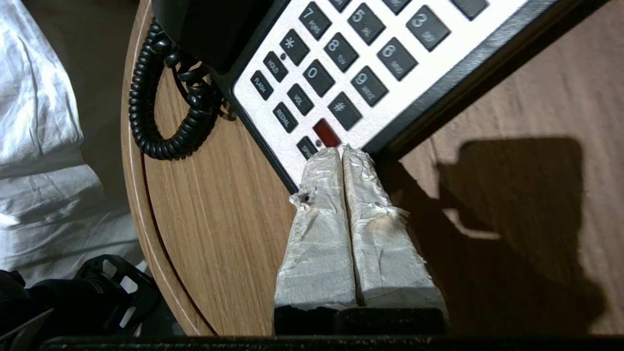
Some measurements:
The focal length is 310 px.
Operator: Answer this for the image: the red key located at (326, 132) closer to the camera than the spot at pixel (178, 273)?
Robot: Yes.
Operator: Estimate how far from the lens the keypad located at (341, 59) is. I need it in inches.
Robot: 5.4 inches.
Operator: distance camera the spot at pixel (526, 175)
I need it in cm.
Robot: 14.3 centimetres.
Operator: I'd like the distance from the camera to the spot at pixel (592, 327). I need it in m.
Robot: 0.135 metres.
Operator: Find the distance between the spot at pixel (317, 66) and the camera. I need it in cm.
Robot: 14.3 centimetres.
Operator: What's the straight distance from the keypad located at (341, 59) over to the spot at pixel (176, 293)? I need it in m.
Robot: 0.217 metres.
